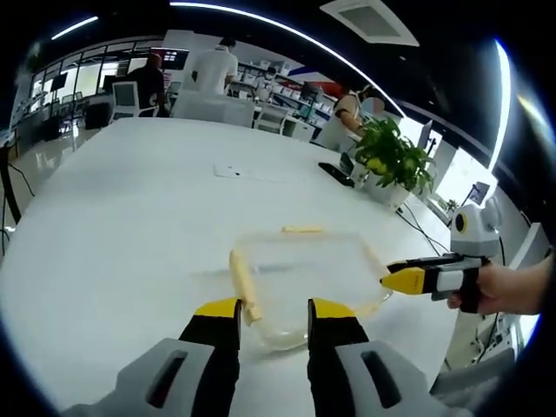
(1) How far off is the potted plant near [396, 161] from whoever took this picture? Give it in centimetres. No need to be exact. Number only.
Solution: 55
(2) Any idea how far the potted plant near [396, 161] is from point [407, 121]? Give it in centimetres. No need to be exact. Number only.
Solution: 480
(3) I need to know which of point [373, 247] and the white table near [130, 226] is farther from the camera.
Solution: point [373, 247]
